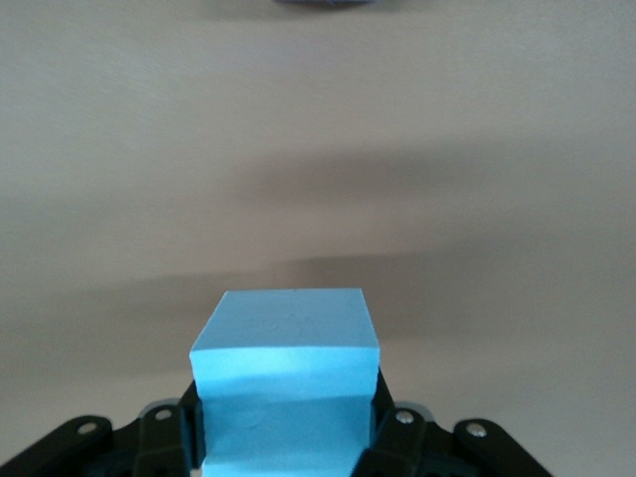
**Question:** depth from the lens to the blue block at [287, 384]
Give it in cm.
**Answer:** 12.4 centimetres

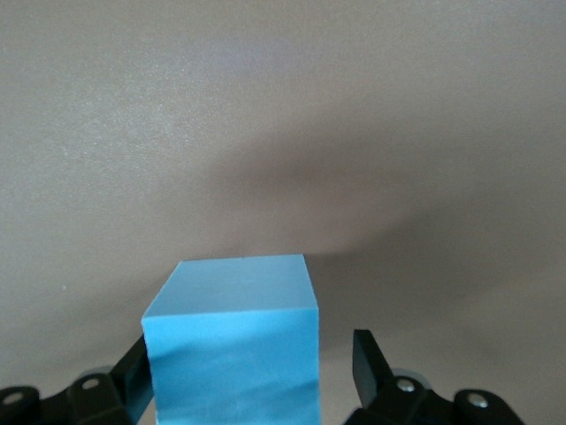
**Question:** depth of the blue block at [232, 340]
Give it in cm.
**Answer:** 12.0 centimetres

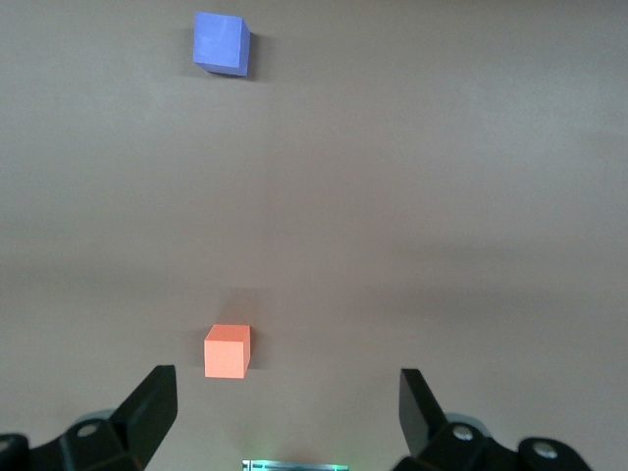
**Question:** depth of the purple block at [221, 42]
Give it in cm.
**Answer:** 48.2 centimetres

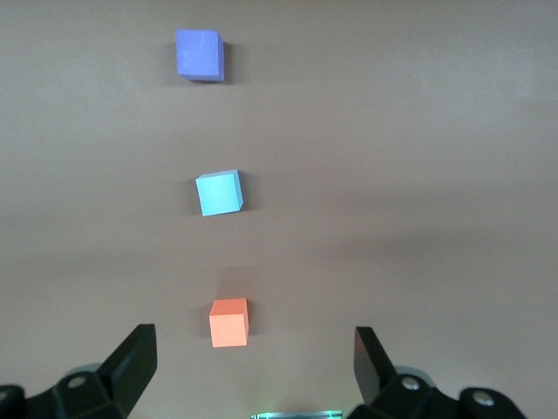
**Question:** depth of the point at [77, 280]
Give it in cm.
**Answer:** 62.3 centimetres

